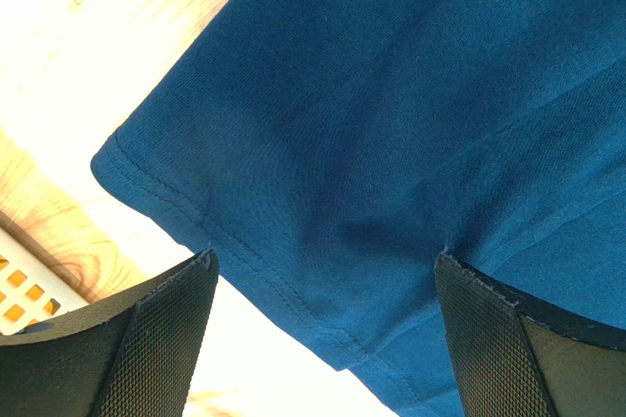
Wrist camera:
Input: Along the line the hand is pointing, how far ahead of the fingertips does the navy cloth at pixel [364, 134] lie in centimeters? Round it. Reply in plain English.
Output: Close to 2 centimetres.
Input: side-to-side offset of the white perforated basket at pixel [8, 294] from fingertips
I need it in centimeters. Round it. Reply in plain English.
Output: It comes to 15 centimetres to the left.
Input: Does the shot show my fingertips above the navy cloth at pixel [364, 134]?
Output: No.
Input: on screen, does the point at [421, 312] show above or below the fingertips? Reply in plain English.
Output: In the photo, the point at [421, 312] is below the fingertips.
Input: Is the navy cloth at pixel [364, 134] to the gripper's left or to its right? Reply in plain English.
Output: Should be right.
